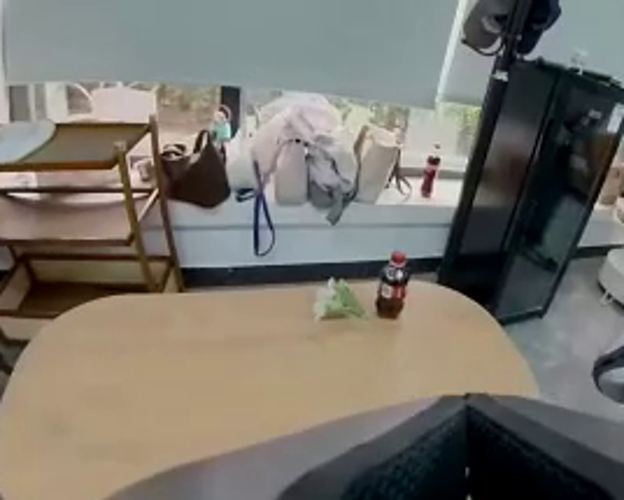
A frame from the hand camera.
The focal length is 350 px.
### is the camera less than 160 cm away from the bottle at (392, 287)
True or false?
True.

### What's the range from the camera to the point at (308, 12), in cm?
114.1 cm.

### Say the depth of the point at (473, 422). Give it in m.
0.092 m.

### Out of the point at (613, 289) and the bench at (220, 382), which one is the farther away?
The point at (613, 289).

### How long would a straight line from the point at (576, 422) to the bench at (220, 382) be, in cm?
63.8 cm.

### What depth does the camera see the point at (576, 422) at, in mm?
73 mm.

